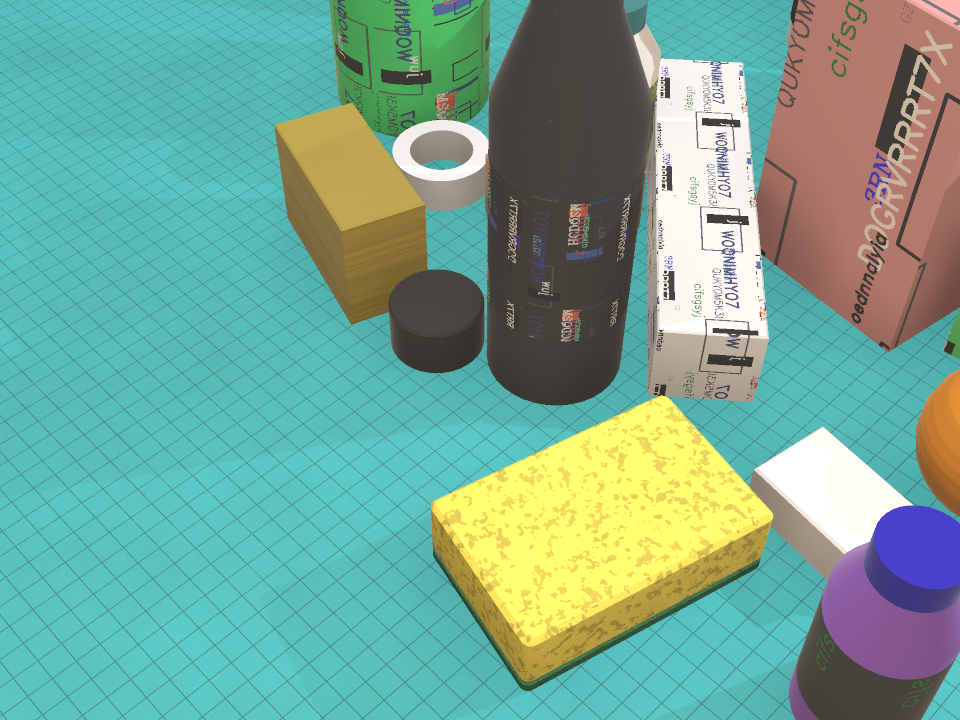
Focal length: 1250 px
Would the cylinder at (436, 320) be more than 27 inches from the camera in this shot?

no

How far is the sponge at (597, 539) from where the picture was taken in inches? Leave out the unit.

17.7

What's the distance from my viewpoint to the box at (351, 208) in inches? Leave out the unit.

21.1

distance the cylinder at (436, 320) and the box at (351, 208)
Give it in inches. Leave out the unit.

2.4

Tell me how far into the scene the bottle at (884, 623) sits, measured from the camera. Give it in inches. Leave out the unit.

14.9

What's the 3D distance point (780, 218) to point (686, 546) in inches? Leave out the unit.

7.8

